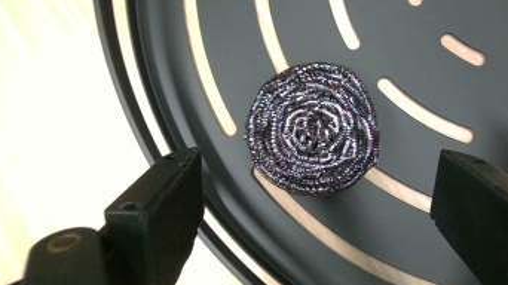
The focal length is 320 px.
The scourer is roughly 55 mm across.
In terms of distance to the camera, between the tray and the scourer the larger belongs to the tray.
